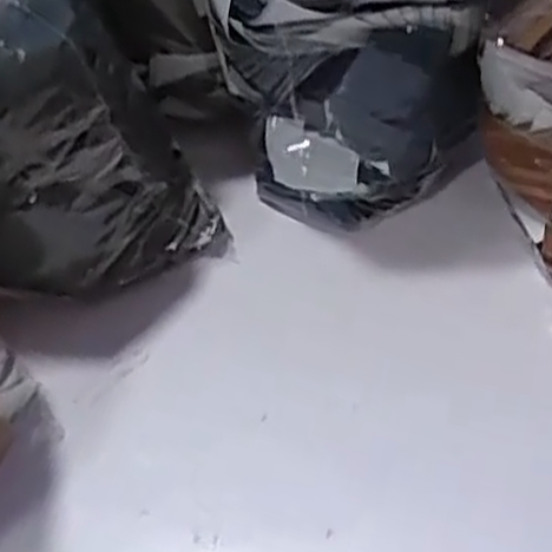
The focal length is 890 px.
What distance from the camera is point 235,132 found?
0.714 metres

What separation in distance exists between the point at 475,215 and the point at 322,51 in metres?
0.170

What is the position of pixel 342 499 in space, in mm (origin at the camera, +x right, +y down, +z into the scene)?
(37, 124, 494)

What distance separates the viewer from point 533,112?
0.506 m

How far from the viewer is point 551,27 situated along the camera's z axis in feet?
1.567

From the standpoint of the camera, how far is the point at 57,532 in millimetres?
508

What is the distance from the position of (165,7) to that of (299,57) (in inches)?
5.15

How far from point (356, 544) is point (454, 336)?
5.78 inches

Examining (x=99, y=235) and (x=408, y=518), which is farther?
(x=99, y=235)

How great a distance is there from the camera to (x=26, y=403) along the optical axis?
56.7 centimetres

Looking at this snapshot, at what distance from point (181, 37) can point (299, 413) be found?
0.287 meters

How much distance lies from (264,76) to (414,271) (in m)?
0.163

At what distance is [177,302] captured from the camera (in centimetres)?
61.9

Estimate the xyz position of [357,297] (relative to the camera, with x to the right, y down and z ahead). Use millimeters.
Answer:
(54, 14, 588)

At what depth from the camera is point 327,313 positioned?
586 millimetres

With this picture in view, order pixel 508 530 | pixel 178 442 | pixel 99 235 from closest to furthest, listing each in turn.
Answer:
pixel 508 530, pixel 178 442, pixel 99 235

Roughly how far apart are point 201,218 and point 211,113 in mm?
103

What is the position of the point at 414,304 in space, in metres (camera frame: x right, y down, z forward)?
(0.091, 0.019, 0.578)

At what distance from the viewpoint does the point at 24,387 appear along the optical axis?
0.565m

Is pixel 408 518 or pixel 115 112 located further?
pixel 115 112

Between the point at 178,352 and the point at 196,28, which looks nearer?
the point at 178,352

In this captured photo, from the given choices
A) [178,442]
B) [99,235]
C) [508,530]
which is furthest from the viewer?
[99,235]

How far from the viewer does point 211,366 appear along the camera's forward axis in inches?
22.39
